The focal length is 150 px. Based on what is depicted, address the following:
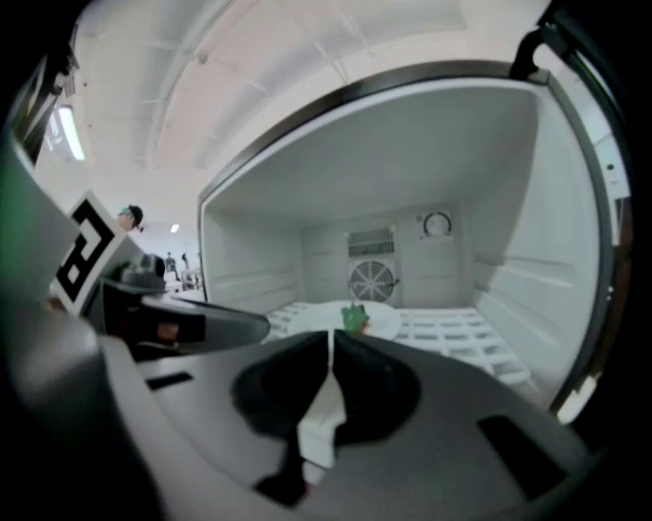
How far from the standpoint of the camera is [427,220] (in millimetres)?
224

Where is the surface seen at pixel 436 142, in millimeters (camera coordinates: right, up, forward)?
(84, 90, 88)

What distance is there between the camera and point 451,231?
207 millimetres

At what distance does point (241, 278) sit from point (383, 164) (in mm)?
252

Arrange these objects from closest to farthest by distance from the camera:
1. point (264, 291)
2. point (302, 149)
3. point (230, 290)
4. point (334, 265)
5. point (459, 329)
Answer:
point (302, 149), point (459, 329), point (230, 290), point (264, 291), point (334, 265)

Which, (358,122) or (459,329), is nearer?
(358,122)

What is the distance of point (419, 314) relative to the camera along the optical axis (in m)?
0.20

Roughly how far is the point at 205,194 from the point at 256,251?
0.12m

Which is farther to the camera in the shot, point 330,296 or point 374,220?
point 330,296

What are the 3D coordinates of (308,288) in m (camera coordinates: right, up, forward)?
(-0.049, -0.070, 0.353)

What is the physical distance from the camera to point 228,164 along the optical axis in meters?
0.13

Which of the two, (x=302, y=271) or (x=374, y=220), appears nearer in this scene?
(x=374, y=220)

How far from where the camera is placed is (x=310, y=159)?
0.382ft

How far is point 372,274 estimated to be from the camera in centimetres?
27.0

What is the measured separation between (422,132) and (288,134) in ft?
0.32

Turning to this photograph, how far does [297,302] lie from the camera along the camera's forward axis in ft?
1.10

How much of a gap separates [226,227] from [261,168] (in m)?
0.14

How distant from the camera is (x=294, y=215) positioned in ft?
0.89

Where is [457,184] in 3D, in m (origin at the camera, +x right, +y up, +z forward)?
(0.159, 0.092, 0.146)

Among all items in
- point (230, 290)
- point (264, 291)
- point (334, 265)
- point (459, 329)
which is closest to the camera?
point (459, 329)

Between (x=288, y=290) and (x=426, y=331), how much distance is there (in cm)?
26.5

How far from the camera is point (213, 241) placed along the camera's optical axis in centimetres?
19.4

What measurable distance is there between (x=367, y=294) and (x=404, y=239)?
12.0cm
